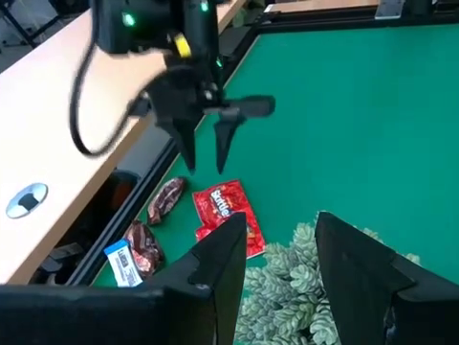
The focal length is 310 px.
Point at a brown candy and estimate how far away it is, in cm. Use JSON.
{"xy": [163, 201], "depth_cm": 45.4}
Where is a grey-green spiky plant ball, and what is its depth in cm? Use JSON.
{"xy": [285, 311], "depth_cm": 20.7}
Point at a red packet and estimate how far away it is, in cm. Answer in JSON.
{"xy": [221, 200], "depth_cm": 44.6}
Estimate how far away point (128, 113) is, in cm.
39.0
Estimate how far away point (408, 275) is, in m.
0.062
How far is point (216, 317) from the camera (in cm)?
6.2
